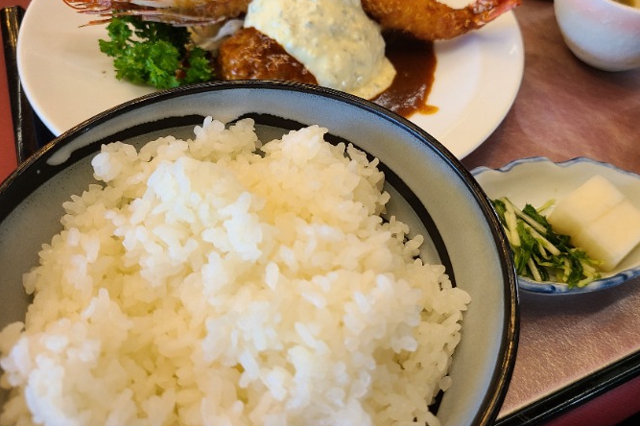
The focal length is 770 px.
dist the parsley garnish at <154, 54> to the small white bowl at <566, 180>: 19.8cm
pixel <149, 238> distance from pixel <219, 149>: 3.7cm
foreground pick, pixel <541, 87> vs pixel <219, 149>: pixel <219, 149>
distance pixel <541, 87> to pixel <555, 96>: 0.9cm
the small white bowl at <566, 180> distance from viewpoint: 33.1cm
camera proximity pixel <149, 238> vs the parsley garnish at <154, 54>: pixel <149, 238>
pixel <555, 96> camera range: 38.6cm
